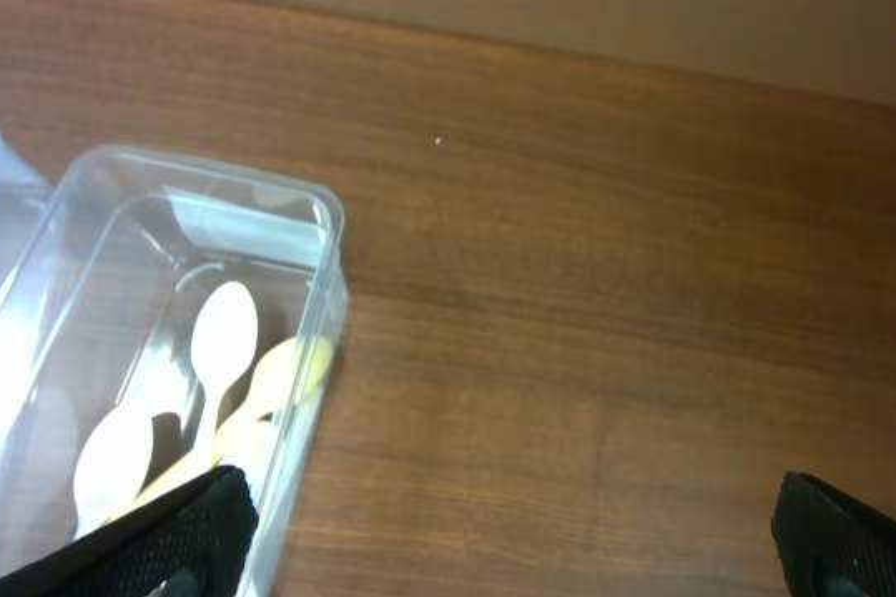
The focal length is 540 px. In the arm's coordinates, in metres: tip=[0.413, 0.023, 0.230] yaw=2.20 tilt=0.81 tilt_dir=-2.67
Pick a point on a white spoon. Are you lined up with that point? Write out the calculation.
White spoon: at (226, 321)
Where the gripper would land if it went straight down: (446, 501)
Offset right in the image ≈ -0.134 m
Offset up in the image ≈ 0.098 m
Image right, in the arm's axes = (cos(yaw), sin(yaw)) = (cos(2.20), sin(2.20)) = (-0.589, 0.808)
Image up, in the arm's axes = (-sin(yaw), cos(yaw)) = (-0.808, -0.589)
Move = offset right × image right + offset up × image up = -0.134 × (-0.589, 0.808) + 0.098 × (-0.808, -0.589) = (0.000, -0.166) m
New position = tip + move = (0.413, 0.023) + (0.000, -0.166) = (0.413, -0.143) m
Length of the move = √(0.000² + (-0.166)²) = 0.166 m
Lined up (within 0.02 m)? 0.166 ≥ 0.02, so no
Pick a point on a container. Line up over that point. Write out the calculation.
Container: at (172, 225)
Where the gripper would land if it went straight down: (446, 501)
Offset right in the image ≈ -0.170 m
Offset up in the image ≈ 0.151 m
Image right, in the arm's axes = (cos(yaw), sin(yaw)) = (cos(2.20), sin(2.20)) = (-0.589, 0.808)
Image up, in the arm's axes = (-sin(yaw), cos(yaw)) = (-0.808, -0.589)
Move = offset right × image right + offset up × image up = -0.170 × (-0.589, 0.808) + 0.151 × (-0.808, -0.589) = (-0.022, -0.226) m
New position = tip + move = (0.413, 0.023) + (-0.022, -0.226) = (0.391, -0.203) m
Length of the move = √((-0.022)² + (-0.226)²) = 0.227 m
Lined up to begin with (within 0.02 m)? 0.227 ≥ 0.02, so no
